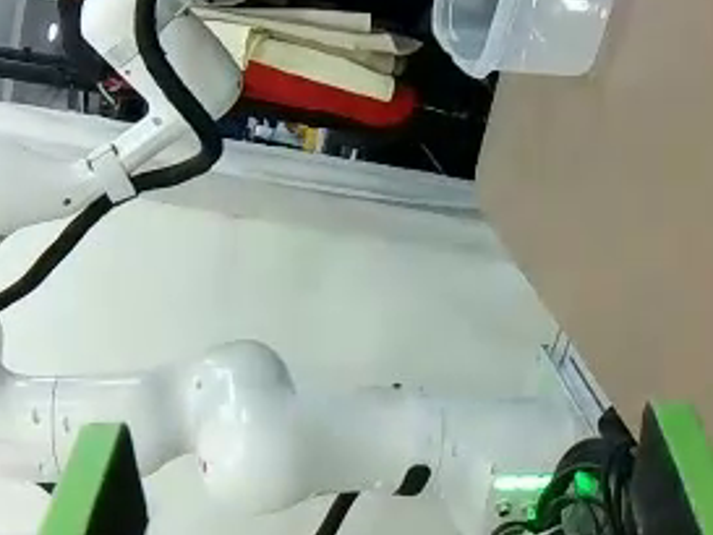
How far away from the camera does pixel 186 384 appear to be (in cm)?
94.5

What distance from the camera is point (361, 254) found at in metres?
2.072

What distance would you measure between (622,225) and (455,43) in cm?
27.1

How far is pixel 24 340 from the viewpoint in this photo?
80.15 inches

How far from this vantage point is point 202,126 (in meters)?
0.807

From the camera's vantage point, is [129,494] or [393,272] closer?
[129,494]

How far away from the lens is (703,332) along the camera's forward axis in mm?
549

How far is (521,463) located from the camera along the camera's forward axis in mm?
955

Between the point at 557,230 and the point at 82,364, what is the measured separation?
59.93 inches

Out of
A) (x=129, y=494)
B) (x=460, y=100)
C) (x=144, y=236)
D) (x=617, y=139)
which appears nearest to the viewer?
(x=129, y=494)

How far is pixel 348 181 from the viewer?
230.9 centimetres

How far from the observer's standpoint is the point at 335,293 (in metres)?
2.087

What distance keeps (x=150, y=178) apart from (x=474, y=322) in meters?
1.354

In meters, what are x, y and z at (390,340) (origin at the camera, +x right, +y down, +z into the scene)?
(0.076, 0.167, 2.137)

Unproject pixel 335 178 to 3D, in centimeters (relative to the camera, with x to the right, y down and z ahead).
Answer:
(-5.2, -21.7, 231.2)

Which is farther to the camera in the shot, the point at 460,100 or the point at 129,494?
the point at 460,100

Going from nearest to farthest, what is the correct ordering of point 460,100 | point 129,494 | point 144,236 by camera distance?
point 129,494, point 144,236, point 460,100

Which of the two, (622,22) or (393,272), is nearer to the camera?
(622,22)

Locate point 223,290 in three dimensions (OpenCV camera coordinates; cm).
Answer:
(-29.1, 5.4, 205.4)

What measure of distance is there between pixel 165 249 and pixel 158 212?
83 millimetres

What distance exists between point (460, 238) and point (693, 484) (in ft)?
6.674

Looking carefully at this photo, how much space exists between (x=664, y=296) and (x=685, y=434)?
1.651 feet

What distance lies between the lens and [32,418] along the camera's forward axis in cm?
88.4
